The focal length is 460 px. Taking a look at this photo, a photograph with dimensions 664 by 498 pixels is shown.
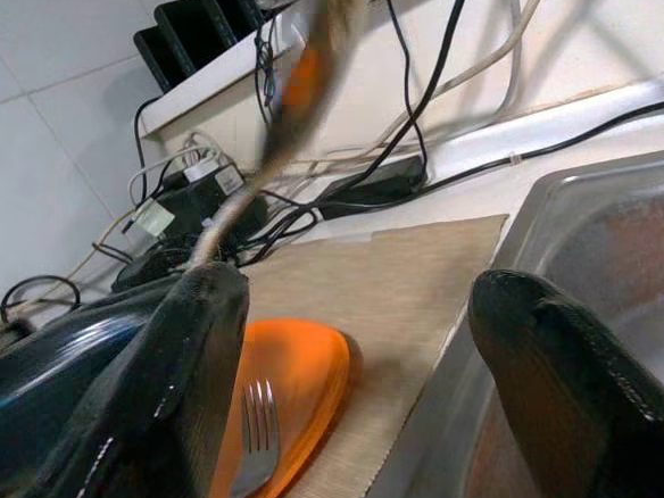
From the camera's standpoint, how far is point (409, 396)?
25.4 centimetres

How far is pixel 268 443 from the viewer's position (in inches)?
10.09

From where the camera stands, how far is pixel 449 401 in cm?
23.8

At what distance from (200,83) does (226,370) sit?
661 mm

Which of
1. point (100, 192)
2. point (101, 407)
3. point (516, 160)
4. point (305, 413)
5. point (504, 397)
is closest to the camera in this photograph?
point (101, 407)

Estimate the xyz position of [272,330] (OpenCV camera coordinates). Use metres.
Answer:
(-0.050, 0.067, 0.375)

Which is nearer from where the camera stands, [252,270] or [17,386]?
[17,386]

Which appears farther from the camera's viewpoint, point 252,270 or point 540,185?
point 252,270

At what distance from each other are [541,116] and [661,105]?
3.81 inches

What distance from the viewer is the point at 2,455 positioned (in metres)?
0.10

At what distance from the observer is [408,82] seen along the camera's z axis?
493 millimetres

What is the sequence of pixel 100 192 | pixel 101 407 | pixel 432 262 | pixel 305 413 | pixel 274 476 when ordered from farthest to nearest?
1. pixel 100 192
2. pixel 432 262
3. pixel 305 413
4. pixel 274 476
5. pixel 101 407

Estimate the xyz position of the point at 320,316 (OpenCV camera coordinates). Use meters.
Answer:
(-0.010, 0.056, 0.379)

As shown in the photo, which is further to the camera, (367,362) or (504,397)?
(367,362)

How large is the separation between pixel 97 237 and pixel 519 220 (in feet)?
2.25

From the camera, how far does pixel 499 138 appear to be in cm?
47.8

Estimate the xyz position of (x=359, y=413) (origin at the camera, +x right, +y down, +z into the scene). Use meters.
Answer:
(0.016, 0.094, 0.260)

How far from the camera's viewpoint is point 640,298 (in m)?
0.34

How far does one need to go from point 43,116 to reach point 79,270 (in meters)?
0.26

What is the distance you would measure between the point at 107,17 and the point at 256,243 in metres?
0.54

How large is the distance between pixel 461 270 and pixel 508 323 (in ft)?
0.88

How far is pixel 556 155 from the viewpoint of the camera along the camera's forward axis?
0.43m

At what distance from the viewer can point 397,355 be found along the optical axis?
291mm
